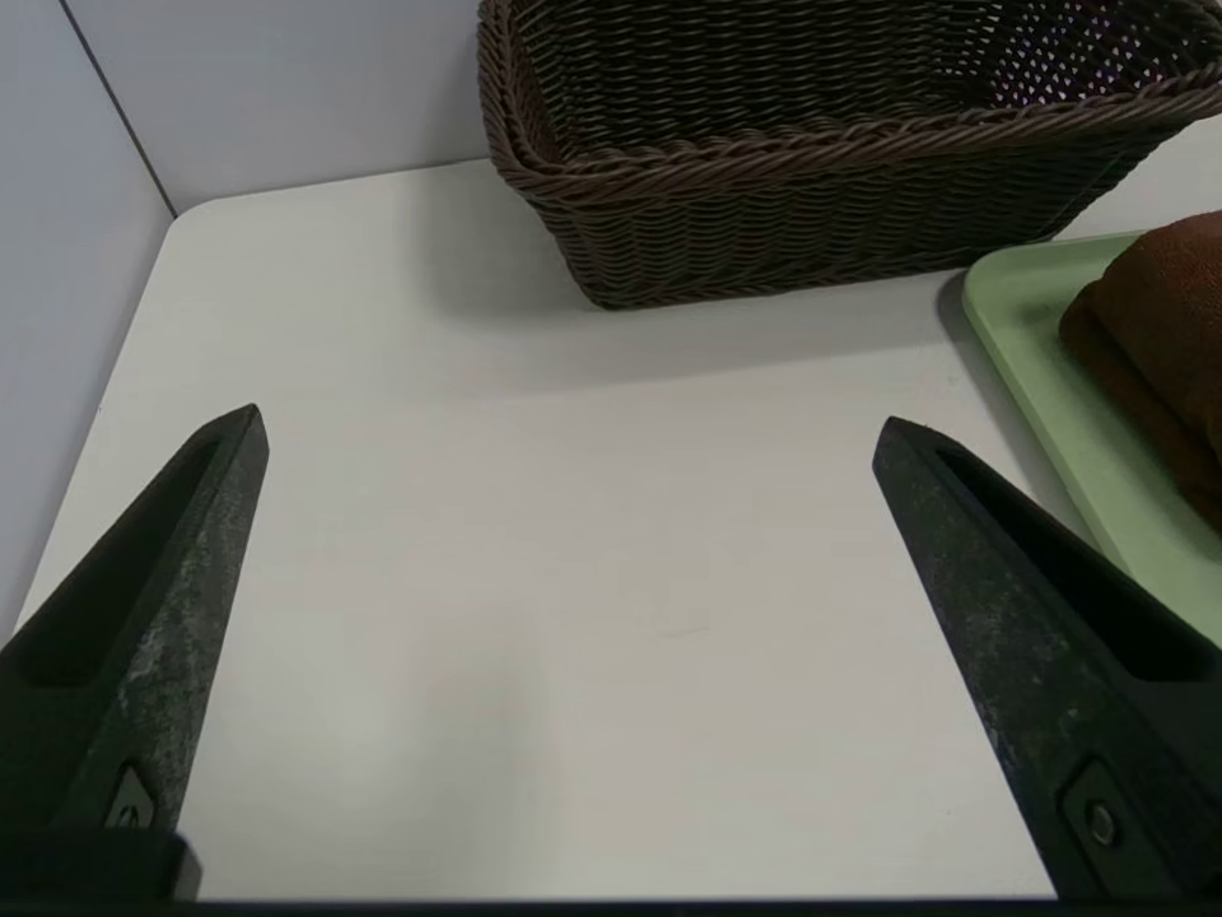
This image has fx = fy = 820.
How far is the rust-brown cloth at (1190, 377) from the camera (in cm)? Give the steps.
Actual span ≈ 10.8 cm
Opposite edges: (1190, 218), (1190, 503)
Span in pixels = 503 - 218 = 285 px
Depth = focal length × actual span / span in pixels = 820 × 10.8 / 285 = 31.1 cm
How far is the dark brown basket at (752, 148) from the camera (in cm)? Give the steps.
Actual span ≈ 26.4 cm
Opposite edges: (491, 154), (1147, 154)
Span in pixels = 1147 - 491 = 656 px
Depth = focal length × actual span / span in pixels = 820 × 26.4 / 656 = 33.0 cm
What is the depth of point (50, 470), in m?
0.385
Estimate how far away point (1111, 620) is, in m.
0.081
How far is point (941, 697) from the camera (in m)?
0.271
